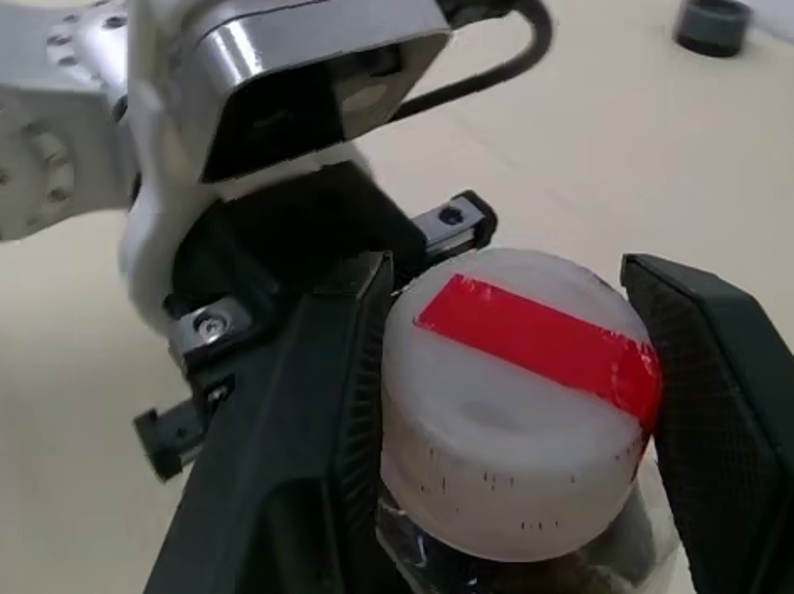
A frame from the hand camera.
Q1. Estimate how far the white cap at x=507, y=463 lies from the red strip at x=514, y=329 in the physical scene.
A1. roughly 17 mm

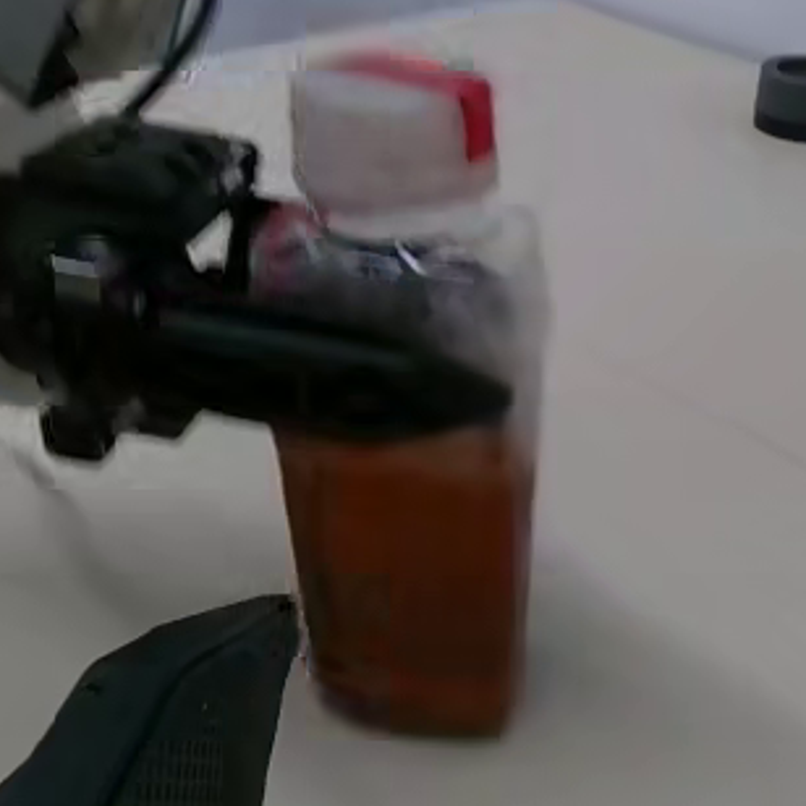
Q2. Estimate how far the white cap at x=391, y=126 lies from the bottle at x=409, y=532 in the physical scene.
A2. roughly 85 mm

